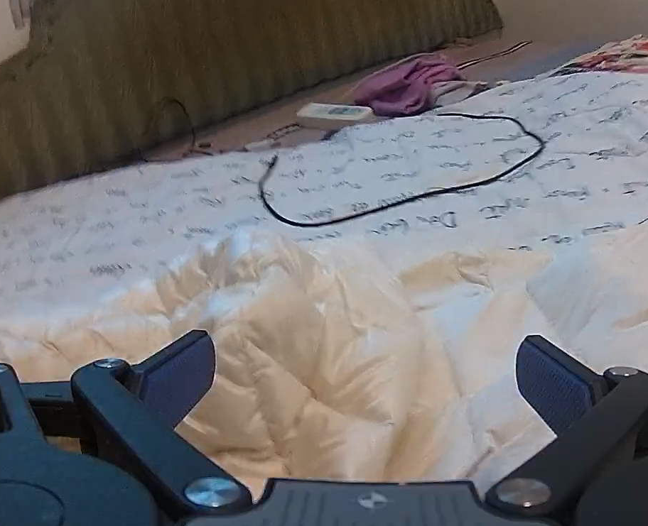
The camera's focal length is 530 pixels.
**Between the spot at (x=149, y=53) and the spot at (x=304, y=62), how much farther out is the latter (inches)? Roughly is fine. Just the number.**
11

**How far apart are the spot at (x=304, y=62) and the spot at (x=74, y=30) in real space, point to point (inches)? Roughly is fine. Just the number.**
26

**Can you tell how far the spot at (x=74, y=30) is from the camera (inches)? Roughly is fine. Just the number.**
40

**How far back from the lens is the spot at (x=396, y=74) (inches)? Roughly is fine. Just the number.**
41

**In this picture, how far from the camera is the spot at (x=417, y=239) (inches)? Roughly is fine. Just the number.**
16

